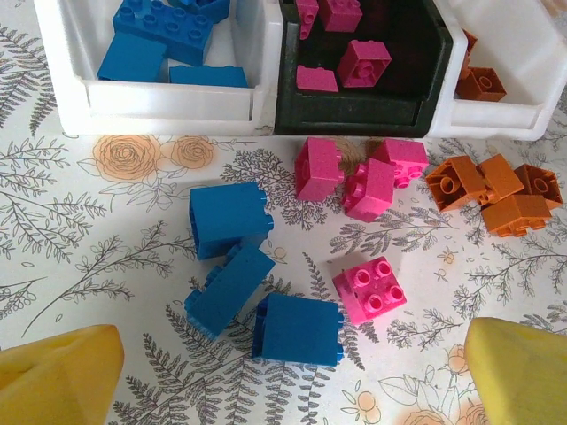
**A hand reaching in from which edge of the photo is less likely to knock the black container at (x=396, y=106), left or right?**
left

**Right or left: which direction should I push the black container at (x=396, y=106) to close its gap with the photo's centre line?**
left

